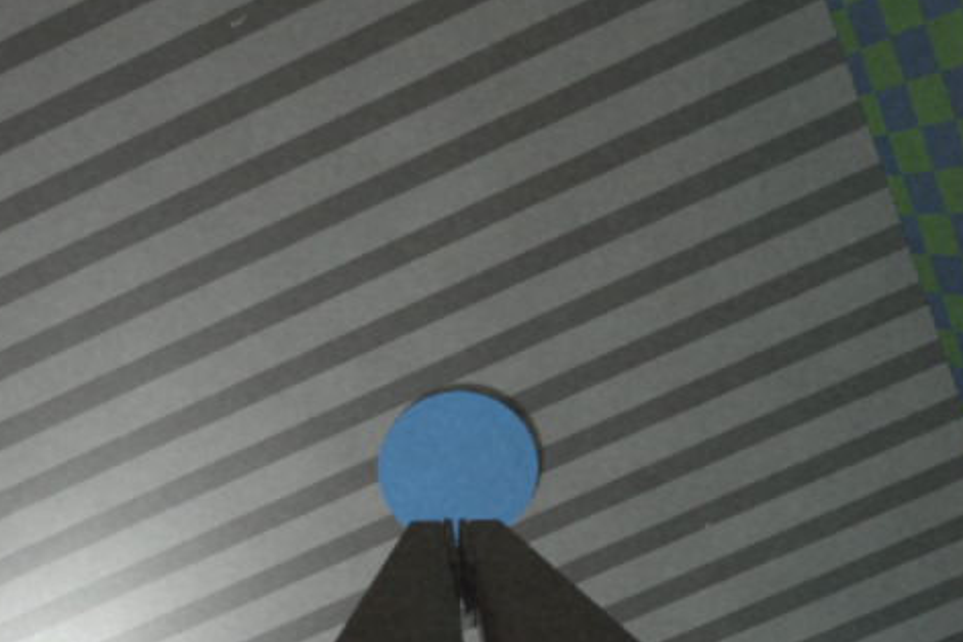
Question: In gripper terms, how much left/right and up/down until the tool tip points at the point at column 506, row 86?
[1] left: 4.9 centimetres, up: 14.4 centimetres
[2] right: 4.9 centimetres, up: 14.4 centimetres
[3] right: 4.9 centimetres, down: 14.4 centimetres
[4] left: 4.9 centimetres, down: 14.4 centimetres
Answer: [2]

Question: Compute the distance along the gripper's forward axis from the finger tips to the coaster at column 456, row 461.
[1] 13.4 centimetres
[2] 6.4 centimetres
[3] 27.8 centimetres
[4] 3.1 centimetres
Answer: [3]

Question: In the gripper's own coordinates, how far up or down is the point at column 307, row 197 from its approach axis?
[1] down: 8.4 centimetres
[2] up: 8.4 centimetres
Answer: [2]

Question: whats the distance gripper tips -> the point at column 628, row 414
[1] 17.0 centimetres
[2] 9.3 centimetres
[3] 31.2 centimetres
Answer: [3]

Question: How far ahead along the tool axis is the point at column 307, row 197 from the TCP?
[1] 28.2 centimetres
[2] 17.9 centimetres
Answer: [1]

